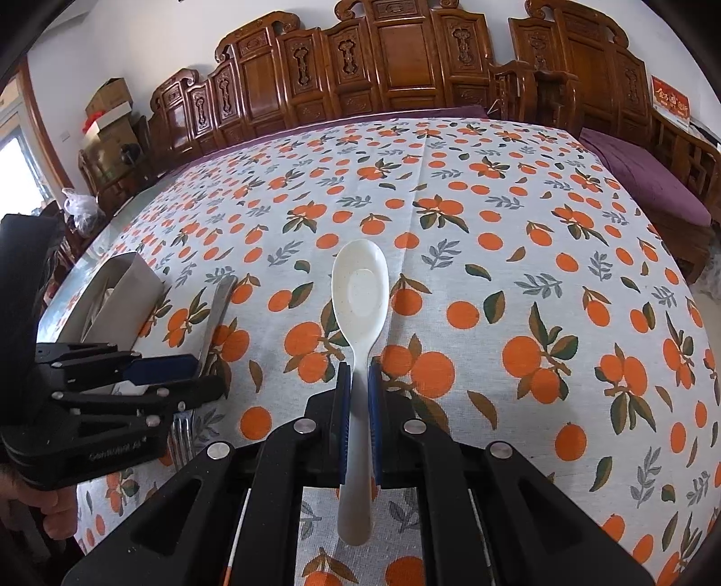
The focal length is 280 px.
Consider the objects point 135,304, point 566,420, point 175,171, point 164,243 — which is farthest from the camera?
point 175,171

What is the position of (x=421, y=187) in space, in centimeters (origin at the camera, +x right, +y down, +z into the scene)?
(6.6, -12.4, 27.2)

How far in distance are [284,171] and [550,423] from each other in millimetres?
448

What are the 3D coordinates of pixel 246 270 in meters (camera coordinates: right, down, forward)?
(-0.105, -0.031, 0.243)

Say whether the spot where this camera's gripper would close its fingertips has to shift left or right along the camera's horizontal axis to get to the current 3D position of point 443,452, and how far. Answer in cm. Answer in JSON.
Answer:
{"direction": "right", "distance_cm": 2.2}

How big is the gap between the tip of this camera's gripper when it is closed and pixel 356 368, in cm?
0.7

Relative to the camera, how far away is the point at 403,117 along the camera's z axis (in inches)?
32.83

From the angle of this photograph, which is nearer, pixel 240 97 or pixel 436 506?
pixel 436 506

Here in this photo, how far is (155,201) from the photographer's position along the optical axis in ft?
1.827

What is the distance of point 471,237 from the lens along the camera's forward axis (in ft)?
0.686

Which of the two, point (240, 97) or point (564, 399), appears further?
point (240, 97)

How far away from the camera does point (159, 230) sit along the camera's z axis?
0.393 metres

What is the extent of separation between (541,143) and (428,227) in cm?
32.8

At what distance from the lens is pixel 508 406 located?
124mm

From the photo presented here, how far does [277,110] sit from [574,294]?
1418 mm

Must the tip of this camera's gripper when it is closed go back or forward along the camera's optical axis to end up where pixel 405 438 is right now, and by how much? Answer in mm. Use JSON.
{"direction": "back", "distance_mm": 54}

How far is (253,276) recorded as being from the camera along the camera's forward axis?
0.771 feet

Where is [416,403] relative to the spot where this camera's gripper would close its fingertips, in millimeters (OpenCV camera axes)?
(29, 16, 9)

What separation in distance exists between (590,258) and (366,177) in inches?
10.24

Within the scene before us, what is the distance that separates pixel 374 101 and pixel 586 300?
1171mm

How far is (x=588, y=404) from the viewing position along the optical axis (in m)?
0.109

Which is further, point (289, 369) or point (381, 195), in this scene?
point (381, 195)

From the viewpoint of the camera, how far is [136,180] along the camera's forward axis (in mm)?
1298

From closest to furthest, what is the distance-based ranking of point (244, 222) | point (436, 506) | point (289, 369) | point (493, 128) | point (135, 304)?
point (436, 506), point (289, 369), point (135, 304), point (244, 222), point (493, 128)

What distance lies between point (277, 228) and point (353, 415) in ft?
0.723

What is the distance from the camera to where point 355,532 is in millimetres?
85

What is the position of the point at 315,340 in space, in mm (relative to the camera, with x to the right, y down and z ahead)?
(-28, 23, 178)
